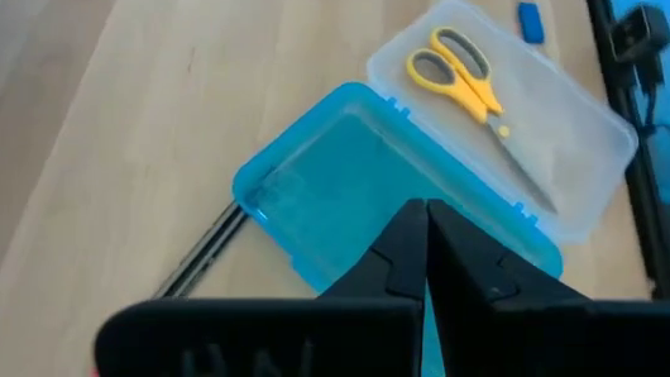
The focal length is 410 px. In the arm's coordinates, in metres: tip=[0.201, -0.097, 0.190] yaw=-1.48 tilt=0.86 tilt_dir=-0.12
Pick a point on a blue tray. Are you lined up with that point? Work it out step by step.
Blue tray: pixel (324, 186)
Where the gripper would land if lowered vertically: (333, 312)
Offset right in the image ≈ -0.013 m
Offset up in the image ≈ 0.091 m
Image right, in the arm's axes = (cos(yaw), sin(yaw)) = (cos(-1.48), sin(-1.48)) = (0.091, -0.996)
Image up, in the arm's axes = (-sin(yaw), cos(yaw)) = (0.996, 0.091)
Move = offset right · image right + offset up · image up = -0.013 · (0.091, -0.996) + 0.091 · (0.996, 0.091) = (0.089, 0.021) m
Target = tip + move = (0.201, -0.097) + (0.089, 0.021) = (0.290, -0.076) m
Length of the move = √(0.089² + 0.021²) = 0.091 m
Lined up (within 0.02 m)? 0.091 ≥ 0.02, so no
